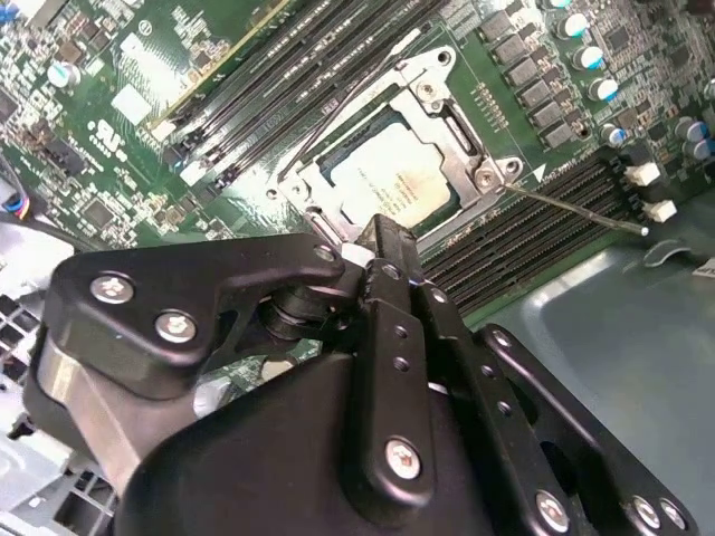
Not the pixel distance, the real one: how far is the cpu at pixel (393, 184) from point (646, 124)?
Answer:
11.2 cm
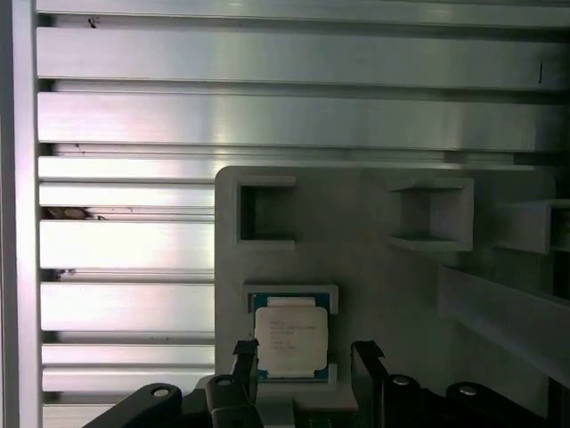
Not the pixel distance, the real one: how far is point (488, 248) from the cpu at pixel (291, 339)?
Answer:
13.7 cm
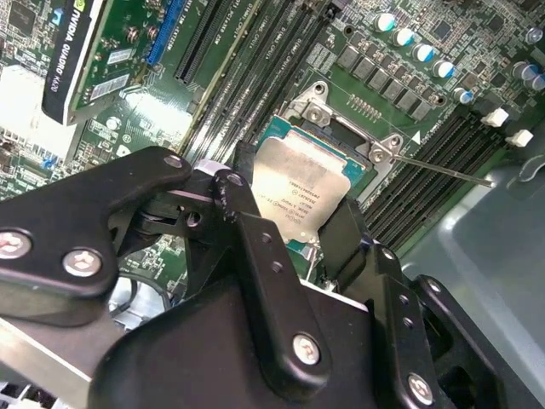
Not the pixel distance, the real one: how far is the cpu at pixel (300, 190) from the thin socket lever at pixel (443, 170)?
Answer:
8.9 cm
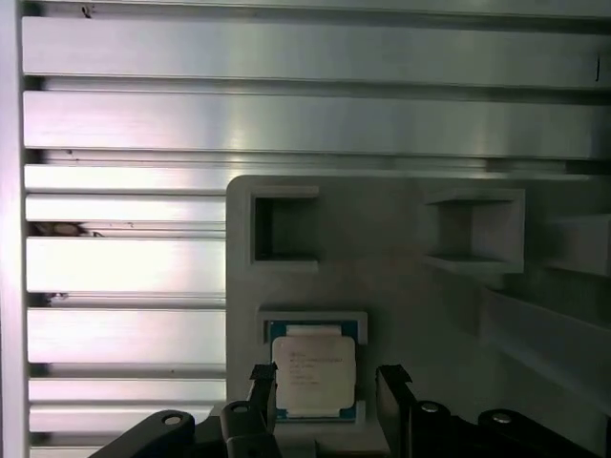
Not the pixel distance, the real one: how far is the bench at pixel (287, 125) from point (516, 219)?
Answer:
12.4 cm
